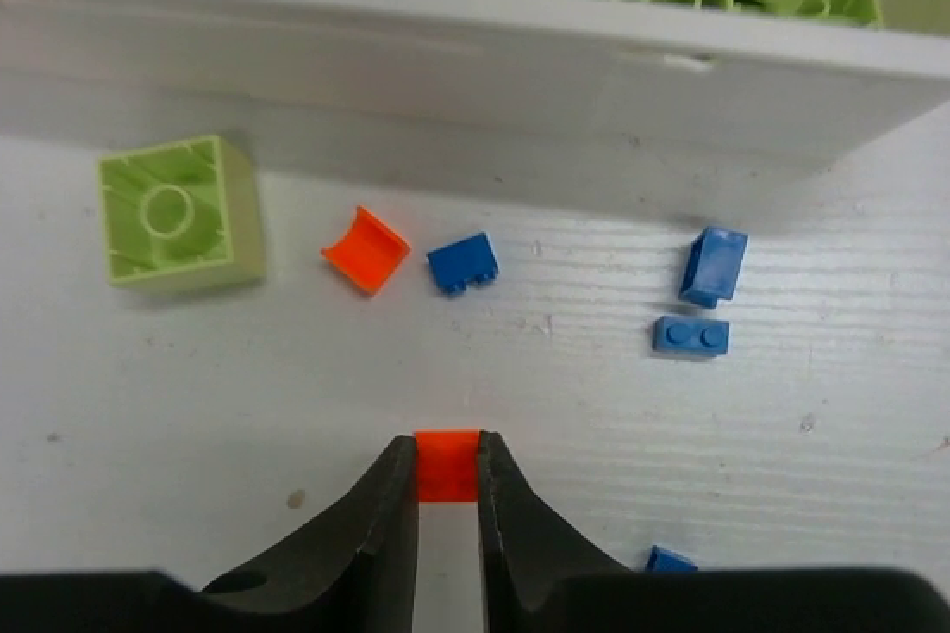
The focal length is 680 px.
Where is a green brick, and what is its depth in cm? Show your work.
Pixel: (181, 214)
Edges: (103, 226), (255, 204)
Size in pixels = √((255 - 103)² + (226 - 204)²) = 154 px
Actual size ≈ 3.6 cm
Depth = focal length · actual size / size in pixels = 680 · 3.6 / 154 = 15.9 cm
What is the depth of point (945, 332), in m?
0.164
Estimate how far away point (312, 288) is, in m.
0.179
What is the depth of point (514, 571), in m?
0.075
